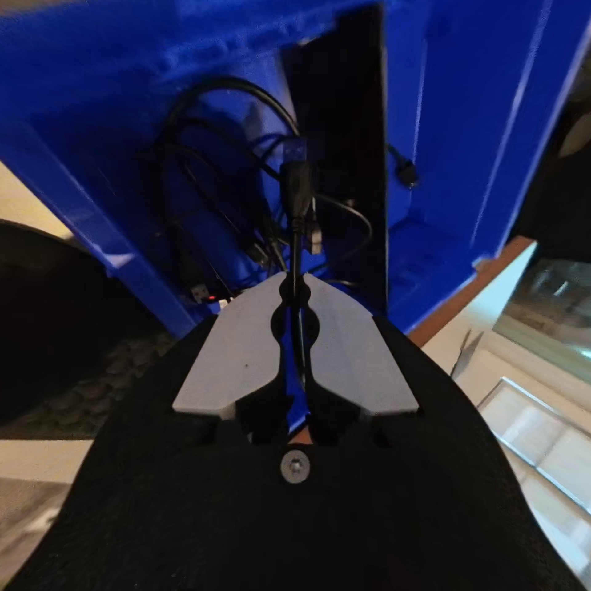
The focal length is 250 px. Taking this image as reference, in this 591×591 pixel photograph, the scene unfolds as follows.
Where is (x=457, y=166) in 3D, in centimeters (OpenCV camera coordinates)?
(15.3, -12.2, 23.4)

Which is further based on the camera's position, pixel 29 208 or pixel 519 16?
pixel 519 16

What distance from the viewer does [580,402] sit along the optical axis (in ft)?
9.425

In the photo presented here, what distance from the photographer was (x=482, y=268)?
48.3cm

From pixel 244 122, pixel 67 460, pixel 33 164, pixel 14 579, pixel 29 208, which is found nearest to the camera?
pixel 14 579

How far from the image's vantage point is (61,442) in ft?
0.650

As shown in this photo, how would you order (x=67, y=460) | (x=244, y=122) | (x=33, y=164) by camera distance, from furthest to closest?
(x=67, y=460) → (x=244, y=122) → (x=33, y=164)

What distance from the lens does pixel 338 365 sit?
0.074 meters

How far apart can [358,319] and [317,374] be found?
3.0cm

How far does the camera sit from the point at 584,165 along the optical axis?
0.707 meters

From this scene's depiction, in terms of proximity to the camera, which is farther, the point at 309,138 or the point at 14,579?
the point at 309,138

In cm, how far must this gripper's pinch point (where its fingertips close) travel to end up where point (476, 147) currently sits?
21.0

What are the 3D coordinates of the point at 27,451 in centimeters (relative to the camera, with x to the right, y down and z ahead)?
(-20.2, 11.7, 18.7)

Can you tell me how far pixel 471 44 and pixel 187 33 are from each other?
0.227 metres

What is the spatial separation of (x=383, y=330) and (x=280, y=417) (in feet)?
0.432

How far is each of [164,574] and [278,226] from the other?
0.628 feet

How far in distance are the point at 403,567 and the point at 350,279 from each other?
211 mm

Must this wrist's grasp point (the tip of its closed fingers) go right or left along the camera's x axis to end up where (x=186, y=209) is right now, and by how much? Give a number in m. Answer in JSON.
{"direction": "left", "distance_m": 0.072}

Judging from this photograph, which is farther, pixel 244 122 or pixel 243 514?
pixel 244 122

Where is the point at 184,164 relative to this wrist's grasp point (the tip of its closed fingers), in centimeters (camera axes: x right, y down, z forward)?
(-6.6, -6.8, 0.4)

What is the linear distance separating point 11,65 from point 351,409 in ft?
0.367

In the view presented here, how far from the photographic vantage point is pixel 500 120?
7.63 inches

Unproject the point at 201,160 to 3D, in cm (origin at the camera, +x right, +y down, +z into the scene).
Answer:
(-5.6, -8.1, 14.9)

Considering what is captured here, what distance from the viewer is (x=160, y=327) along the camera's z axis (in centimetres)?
17.8

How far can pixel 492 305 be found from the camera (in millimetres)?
571

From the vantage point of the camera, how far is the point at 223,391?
67 mm

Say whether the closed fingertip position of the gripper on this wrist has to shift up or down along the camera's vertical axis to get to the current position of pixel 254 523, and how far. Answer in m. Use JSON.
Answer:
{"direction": "down", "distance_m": 0.048}
